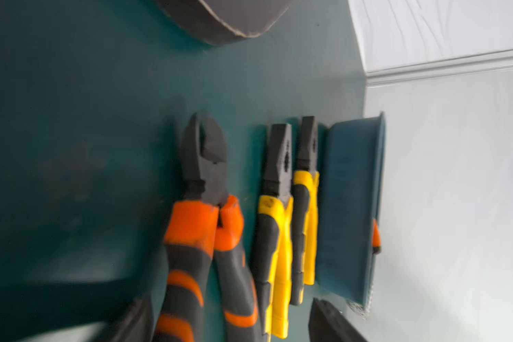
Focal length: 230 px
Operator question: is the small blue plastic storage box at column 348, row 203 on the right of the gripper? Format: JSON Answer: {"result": true}
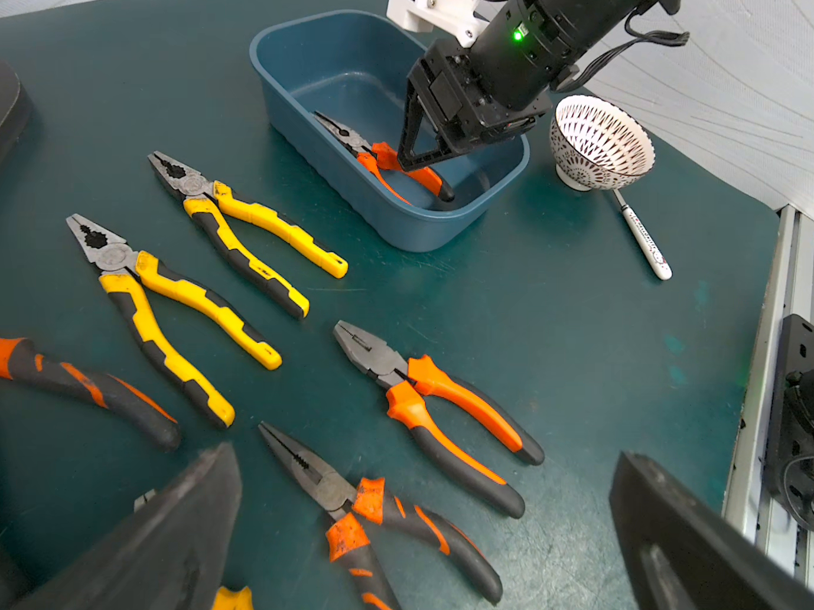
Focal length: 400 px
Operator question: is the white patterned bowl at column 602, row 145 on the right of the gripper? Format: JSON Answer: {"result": true}
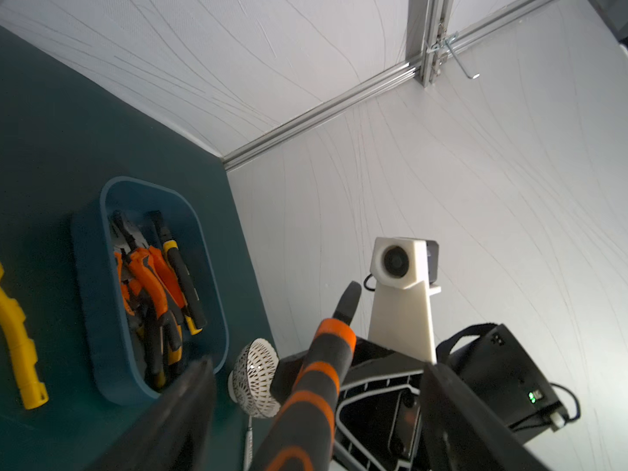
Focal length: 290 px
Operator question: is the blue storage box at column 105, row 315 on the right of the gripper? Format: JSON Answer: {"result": false}
